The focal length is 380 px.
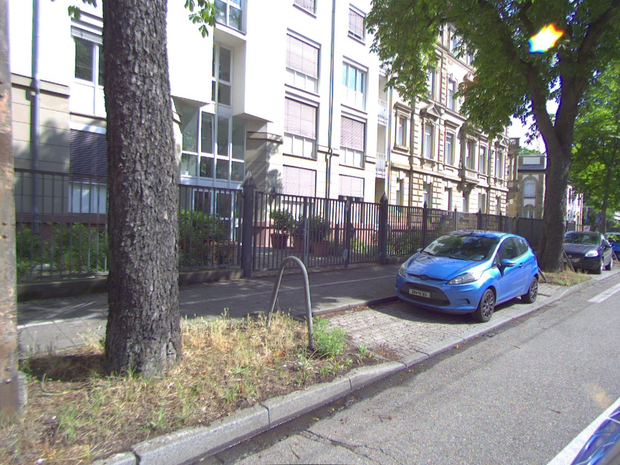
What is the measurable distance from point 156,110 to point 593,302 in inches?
369

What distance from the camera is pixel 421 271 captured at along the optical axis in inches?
264

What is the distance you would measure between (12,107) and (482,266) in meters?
6.39

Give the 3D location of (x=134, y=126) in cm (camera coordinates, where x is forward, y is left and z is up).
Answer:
(311, 142, 82)

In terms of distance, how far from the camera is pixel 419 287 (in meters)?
6.65

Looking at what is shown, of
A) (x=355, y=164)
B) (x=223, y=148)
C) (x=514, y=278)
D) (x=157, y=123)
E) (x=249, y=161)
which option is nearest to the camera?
(x=157, y=123)

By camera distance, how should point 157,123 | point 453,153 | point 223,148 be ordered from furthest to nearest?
point 453,153 > point 223,148 > point 157,123

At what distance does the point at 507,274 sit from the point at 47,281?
25.8 feet

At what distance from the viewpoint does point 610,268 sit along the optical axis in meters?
15.7

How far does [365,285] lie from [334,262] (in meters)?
2.70

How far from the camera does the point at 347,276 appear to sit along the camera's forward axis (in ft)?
31.5

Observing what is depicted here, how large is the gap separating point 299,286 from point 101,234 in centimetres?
800

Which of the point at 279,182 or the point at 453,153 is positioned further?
the point at 453,153

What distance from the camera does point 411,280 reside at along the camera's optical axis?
674 centimetres

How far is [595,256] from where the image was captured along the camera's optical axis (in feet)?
44.5

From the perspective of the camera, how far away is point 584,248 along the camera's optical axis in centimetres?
1375

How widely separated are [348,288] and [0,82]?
655 centimetres

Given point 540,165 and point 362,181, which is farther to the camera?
point 540,165

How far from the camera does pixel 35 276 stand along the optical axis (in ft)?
20.3

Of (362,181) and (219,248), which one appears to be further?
(362,181)

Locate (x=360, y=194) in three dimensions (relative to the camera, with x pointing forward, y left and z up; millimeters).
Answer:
(20944, -2729, 1987)

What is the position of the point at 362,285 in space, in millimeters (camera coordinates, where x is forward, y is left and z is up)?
(8430, -1158, -1116)

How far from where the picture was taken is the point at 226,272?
8462 millimetres
